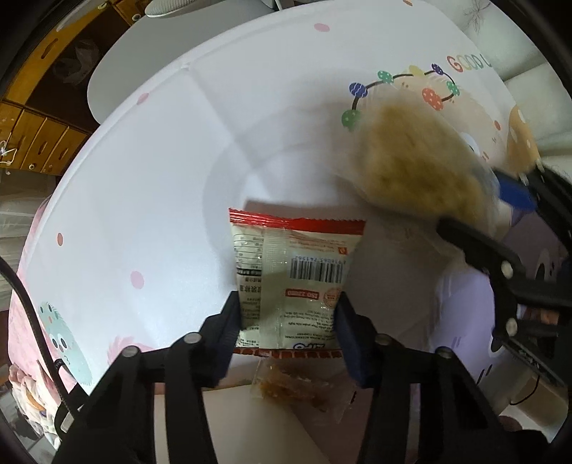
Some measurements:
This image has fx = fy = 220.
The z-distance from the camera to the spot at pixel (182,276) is twelve centimetres.
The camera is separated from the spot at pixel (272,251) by ten centimetres.
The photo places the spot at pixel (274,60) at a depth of eleven centimetres.
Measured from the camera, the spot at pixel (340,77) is eleven centimetres away.
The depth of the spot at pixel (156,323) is thirteen centimetres.
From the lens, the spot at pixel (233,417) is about nine centimetres away.
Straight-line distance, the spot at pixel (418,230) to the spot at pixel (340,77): eleven centimetres.
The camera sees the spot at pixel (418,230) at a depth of twelve centimetres.
